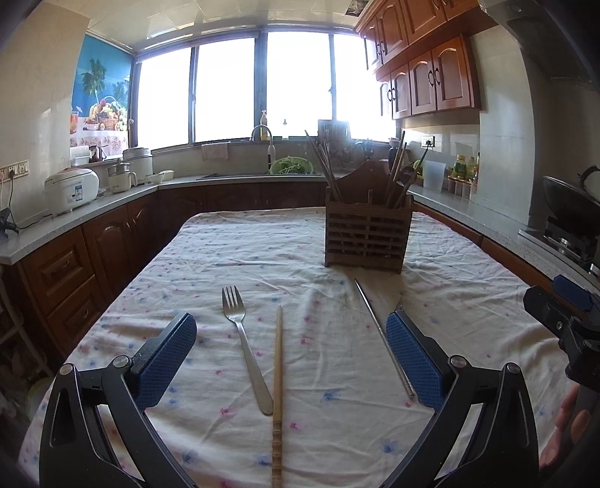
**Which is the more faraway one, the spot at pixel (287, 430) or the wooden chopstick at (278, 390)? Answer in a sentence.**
Of the pair the spot at pixel (287, 430) and the wooden chopstick at (278, 390), the one farther out is the wooden chopstick at (278, 390).

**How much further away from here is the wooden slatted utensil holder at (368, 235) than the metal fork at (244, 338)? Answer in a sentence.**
Relative to the metal fork at (244, 338), the wooden slatted utensil holder at (368, 235) is further back by 0.129 metres.

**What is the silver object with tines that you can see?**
A metal fork

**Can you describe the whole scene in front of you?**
I'm looking at a kitchen with wooden cabinets, a long counter and bright windows along the back. In front of me is a table covered with a patterned white cloth, with a fork, a chopstick and a thin metal utensil lying on it. A slatted holder full of utensils stands farther back, and black gripper jaws with blue pads show at the bottom of my view.

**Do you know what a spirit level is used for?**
A spirit level is used to check whether a surface is perfectly horizontal or vertical.

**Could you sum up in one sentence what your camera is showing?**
My camera shows a few utensils and a slatted utensil holder on a cloth-covered table in a sunlit kitchen.

